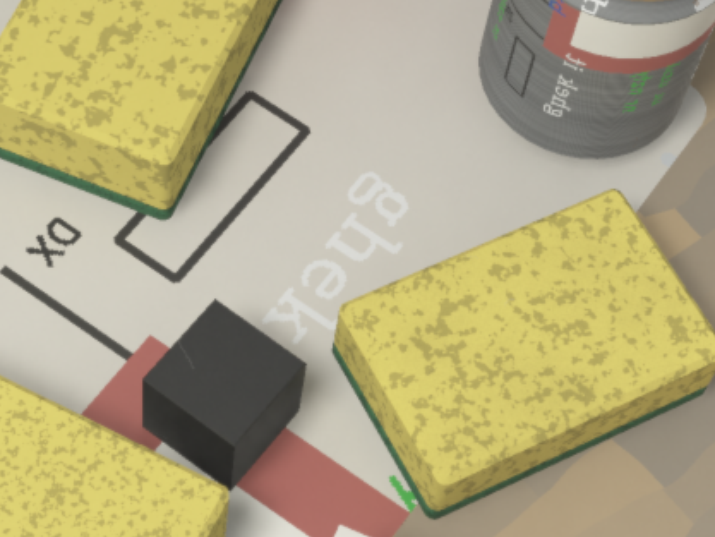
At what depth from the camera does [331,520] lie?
587 millimetres

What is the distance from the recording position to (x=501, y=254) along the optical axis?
23.72 inches

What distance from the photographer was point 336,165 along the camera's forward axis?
2.121 feet

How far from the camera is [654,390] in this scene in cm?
58.8

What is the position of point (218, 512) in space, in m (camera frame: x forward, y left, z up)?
(0.544, 0.038, -0.066)

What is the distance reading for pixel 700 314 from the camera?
599 mm

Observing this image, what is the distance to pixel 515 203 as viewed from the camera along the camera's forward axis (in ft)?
2.119

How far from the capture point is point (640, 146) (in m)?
0.652

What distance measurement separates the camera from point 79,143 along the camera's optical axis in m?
0.608

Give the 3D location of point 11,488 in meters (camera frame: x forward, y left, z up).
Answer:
(0.540, 0.094, -0.059)

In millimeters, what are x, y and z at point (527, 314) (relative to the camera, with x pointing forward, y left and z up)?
(593, -50, -14)

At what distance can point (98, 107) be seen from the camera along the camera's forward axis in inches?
23.86
